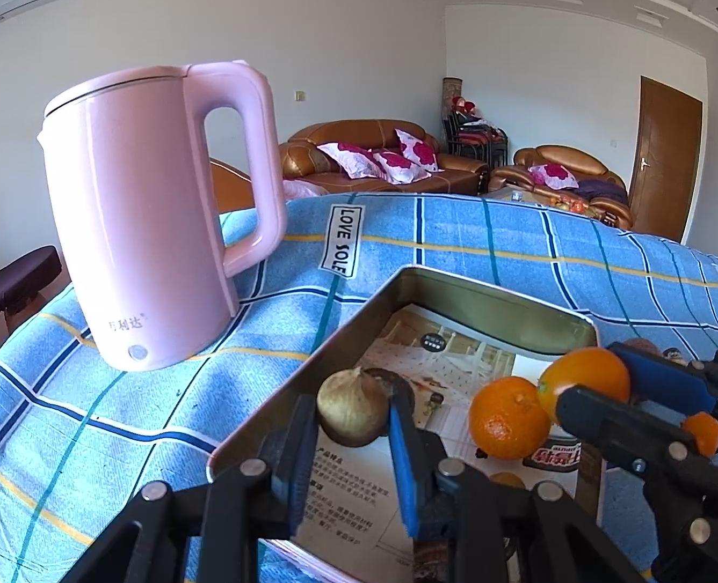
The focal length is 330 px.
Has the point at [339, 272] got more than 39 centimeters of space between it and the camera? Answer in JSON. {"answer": false}
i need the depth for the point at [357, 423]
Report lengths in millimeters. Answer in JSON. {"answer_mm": 102}
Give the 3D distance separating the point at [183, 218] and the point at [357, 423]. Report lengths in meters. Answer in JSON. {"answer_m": 0.182}
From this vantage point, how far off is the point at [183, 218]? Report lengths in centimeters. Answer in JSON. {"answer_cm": 19.9}
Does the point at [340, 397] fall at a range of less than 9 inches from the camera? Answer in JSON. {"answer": true}
